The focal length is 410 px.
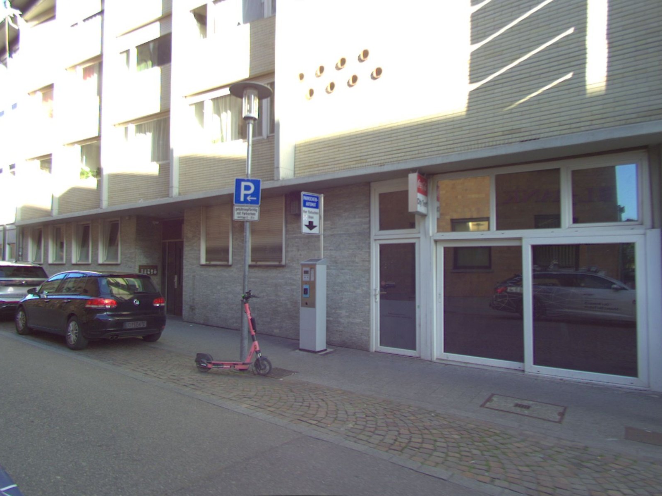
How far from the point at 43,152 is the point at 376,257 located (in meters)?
15.4

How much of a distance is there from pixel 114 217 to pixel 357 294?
922 cm

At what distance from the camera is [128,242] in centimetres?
1273

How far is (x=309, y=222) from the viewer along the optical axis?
7.58 m

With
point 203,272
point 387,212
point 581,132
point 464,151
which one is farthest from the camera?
point 203,272

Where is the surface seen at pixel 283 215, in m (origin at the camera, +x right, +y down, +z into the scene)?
(-1.06, -0.69, 9.09)

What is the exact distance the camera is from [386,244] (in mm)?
7459

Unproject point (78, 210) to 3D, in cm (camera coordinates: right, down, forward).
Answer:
(-875, -128, 1373)

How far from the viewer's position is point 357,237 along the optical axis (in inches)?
305

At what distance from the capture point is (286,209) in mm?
8926

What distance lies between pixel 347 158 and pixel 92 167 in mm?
12370

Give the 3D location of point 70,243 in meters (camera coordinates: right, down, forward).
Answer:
(-9.66, -0.16, 14.69)

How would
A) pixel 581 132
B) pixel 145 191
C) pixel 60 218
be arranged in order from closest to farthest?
pixel 581 132
pixel 145 191
pixel 60 218

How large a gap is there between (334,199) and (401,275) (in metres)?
1.92

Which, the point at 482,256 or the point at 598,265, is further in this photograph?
the point at 482,256

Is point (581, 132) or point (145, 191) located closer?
point (581, 132)

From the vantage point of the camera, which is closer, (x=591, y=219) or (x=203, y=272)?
(x=591, y=219)

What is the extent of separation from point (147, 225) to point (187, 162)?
3.69m

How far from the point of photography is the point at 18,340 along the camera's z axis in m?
8.09

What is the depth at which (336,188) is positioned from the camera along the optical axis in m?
7.99

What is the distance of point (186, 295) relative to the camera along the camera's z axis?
1101cm

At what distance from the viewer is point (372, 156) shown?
7.50m

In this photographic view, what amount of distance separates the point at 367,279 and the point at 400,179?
1840 millimetres
